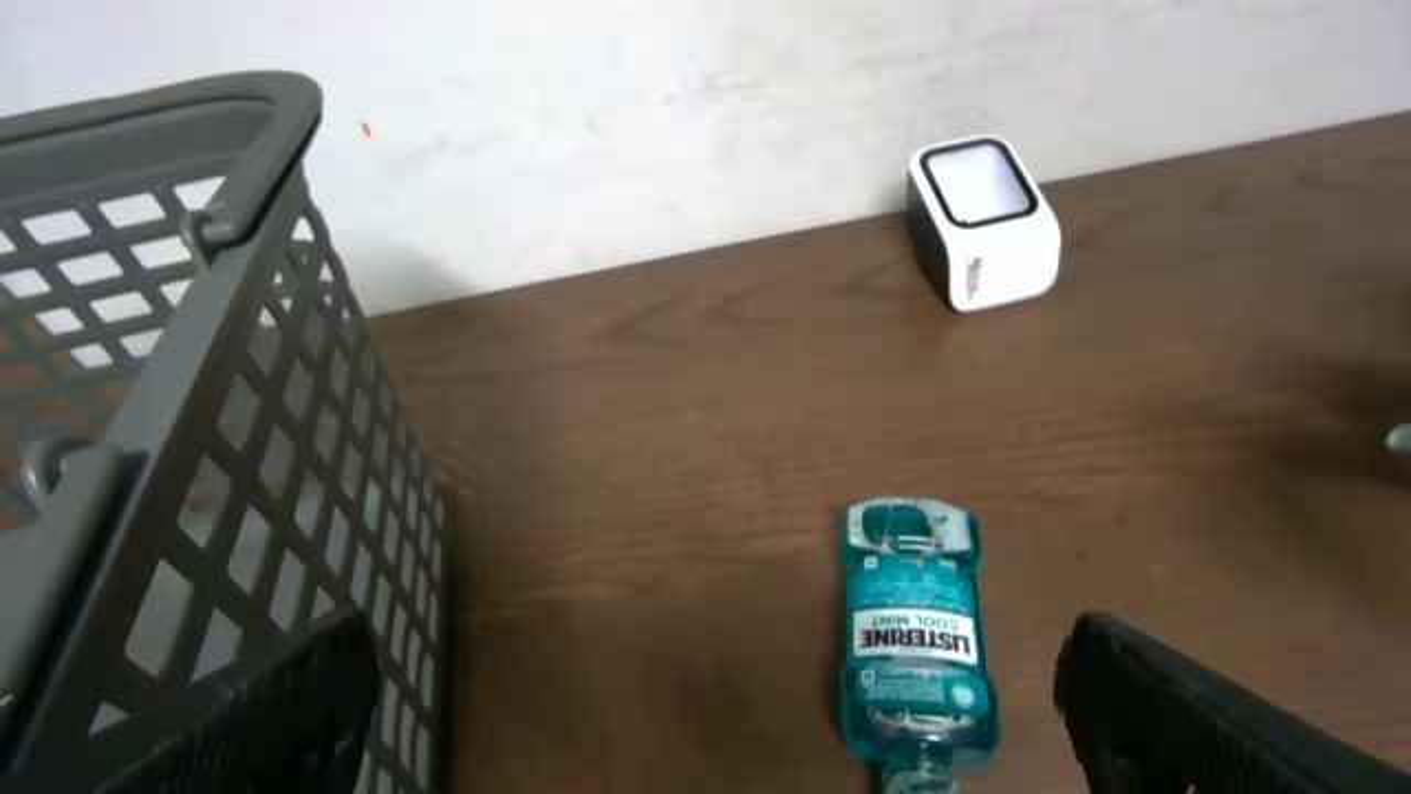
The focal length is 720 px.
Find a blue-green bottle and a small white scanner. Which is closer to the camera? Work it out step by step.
Blue-green bottle: at (918, 709), depth ≈ 31.7 cm
Small white scanner: at (982, 221), depth ≈ 53.1 cm
Comparison: 31.7 < 53.1
Closer to the camera: blue-green bottle
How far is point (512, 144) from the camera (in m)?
0.588
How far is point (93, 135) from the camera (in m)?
0.312
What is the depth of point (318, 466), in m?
0.274
